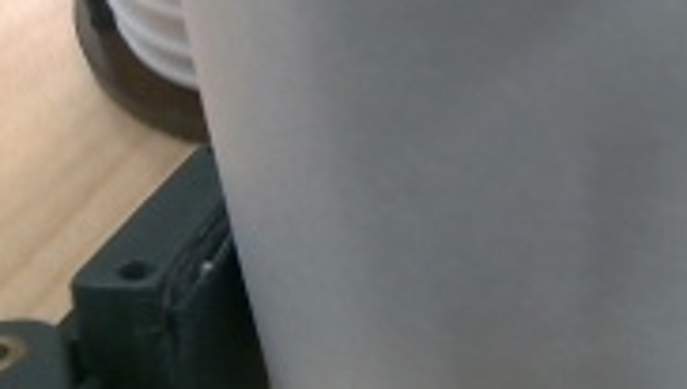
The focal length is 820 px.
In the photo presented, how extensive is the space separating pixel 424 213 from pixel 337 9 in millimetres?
14

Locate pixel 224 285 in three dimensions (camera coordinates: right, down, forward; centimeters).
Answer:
(-1.0, 0.8, 7.9)

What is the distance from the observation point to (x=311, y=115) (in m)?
0.052

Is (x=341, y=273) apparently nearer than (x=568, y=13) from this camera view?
No

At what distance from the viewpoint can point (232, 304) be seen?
8.0cm

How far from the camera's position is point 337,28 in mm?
46

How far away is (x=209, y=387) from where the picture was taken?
0.077m

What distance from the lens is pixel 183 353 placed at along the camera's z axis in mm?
73

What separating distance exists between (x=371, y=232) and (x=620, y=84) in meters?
0.020

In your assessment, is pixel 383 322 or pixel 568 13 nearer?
pixel 568 13

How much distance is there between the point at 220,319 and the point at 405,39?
0.138ft

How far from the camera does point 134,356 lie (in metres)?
0.073

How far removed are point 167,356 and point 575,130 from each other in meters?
0.043

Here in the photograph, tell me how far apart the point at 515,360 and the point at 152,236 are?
3.7cm

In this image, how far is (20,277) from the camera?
0.703 ft

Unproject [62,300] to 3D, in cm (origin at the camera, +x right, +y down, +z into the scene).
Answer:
(-6.5, 2.4, 21.1)

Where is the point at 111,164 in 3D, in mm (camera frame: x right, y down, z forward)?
(-60, -9, 232)

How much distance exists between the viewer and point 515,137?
0.147ft

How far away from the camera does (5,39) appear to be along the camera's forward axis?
0.852 feet
